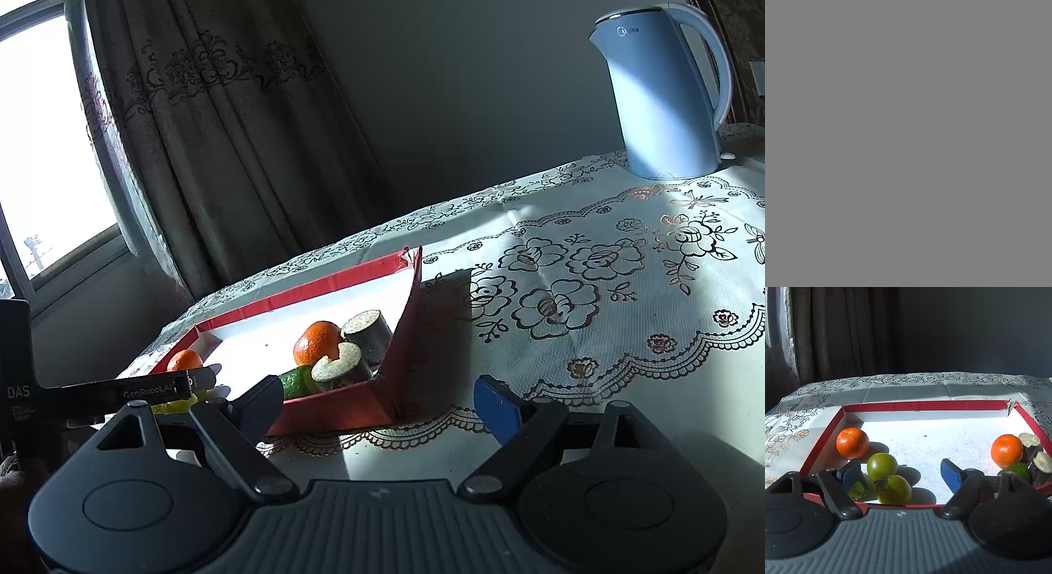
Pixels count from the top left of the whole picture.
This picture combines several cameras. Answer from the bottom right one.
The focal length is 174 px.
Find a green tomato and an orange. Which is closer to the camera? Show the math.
Green tomato: at (894, 489), depth ≈ 13.8 cm
Orange: at (852, 443), depth ≈ 20.9 cm
Comparison: 13.8 < 20.9
Closer: green tomato
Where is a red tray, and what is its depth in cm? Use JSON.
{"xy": [924, 405], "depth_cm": 29.2}
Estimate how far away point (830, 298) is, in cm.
55.4
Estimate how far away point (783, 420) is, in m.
0.335
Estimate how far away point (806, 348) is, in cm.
55.3
